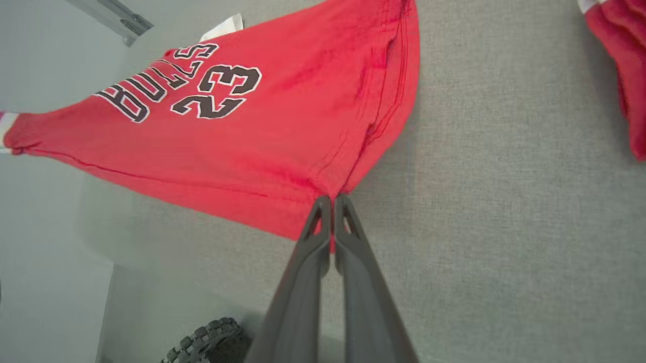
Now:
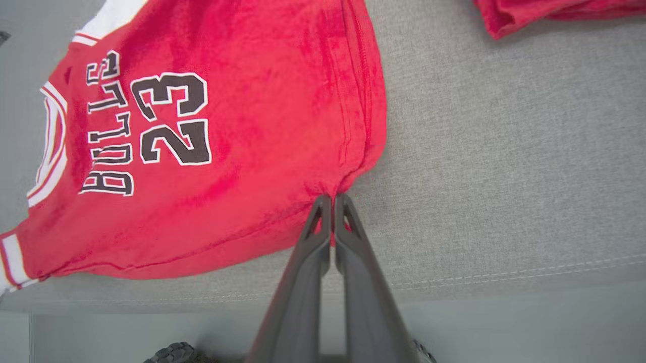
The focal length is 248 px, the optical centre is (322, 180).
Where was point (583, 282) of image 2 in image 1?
out of view
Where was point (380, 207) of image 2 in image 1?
[452, 297]
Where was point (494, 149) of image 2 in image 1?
[590, 277]
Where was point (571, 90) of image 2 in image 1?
out of view
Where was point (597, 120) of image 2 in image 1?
out of view
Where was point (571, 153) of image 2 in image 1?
out of view
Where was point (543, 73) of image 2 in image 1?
out of view
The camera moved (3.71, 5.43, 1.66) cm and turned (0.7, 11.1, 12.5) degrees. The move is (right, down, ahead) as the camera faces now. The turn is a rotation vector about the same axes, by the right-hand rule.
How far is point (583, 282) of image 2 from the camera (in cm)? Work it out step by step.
In image 1: out of view, so can't triangulate
Depth by eye ≈ 16.6 cm
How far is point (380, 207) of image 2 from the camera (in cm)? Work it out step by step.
In image 1: (452, 297)
Lens distortion: small
Corrected for the turn = (452, 297) rotated by (-0.7, -11.1, -12.5) degrees = (417, 267)
Shift in y = 267 - 207 = 60 px
Pixels from centre = 267 - 180 = 87 px
Depth = (focal length * move down - pixels from centre * move ahead) / shift = (248 * 5.43 - 87 * 1.66) / 60 = (1346.64 - 144.42) / 60 = 1202.22 / 60 = 20.0 cm
